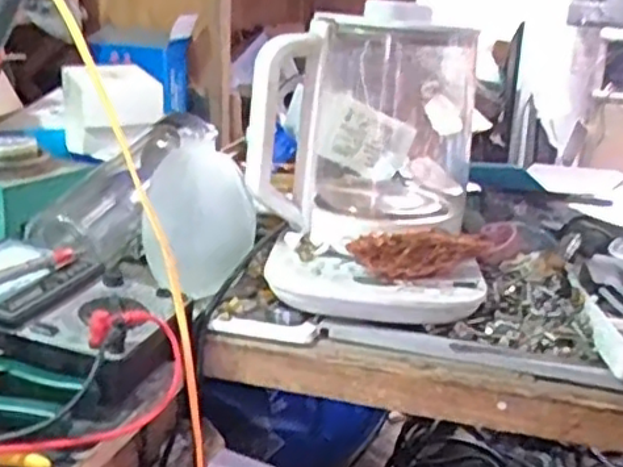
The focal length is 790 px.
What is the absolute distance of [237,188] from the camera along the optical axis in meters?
0.623

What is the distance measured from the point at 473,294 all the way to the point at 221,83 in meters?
0.610

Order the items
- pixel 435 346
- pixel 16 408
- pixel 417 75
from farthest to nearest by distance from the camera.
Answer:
pixel 417 75
pixel 435 346
pixel 16 408

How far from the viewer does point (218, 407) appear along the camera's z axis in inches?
32.80

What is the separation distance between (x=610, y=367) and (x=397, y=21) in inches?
11.07

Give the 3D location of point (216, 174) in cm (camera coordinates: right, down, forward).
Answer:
(-7.4, -4.6, 61.2)

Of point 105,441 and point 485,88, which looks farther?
point 485,88

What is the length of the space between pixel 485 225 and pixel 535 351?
14.9 centimetres

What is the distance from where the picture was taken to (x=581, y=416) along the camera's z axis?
0.503m

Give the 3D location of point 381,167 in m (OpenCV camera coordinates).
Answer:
(0.069, -0.065, 0.773)

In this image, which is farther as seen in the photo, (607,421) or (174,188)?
(174,188)

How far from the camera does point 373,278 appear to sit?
0.578 metres

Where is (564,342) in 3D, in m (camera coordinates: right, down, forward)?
(0.174, 0.075, 0.539)

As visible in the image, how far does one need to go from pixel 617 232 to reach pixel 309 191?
10.02 inches

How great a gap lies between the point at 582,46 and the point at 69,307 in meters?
2.057

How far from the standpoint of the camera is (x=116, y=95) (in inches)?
31.98

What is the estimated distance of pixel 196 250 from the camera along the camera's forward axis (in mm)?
602

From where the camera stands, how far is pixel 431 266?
582mm

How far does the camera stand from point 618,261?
23.76 inches

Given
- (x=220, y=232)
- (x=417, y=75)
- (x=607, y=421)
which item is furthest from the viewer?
(x=417, y=75)

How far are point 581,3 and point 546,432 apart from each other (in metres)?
1.935

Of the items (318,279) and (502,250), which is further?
(502,250)

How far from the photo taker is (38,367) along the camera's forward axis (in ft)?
1.580
